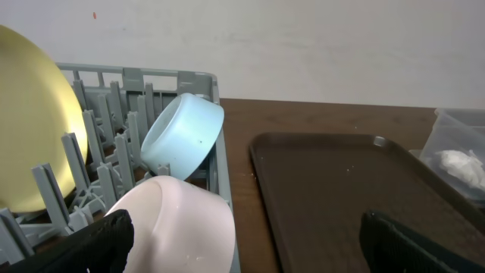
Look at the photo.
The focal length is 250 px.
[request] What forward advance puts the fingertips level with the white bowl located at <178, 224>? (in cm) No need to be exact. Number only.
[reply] 3
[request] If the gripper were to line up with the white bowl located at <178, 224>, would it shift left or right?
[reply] left
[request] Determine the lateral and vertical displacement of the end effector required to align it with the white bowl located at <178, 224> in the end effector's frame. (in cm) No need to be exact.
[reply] left: 4, down: 3
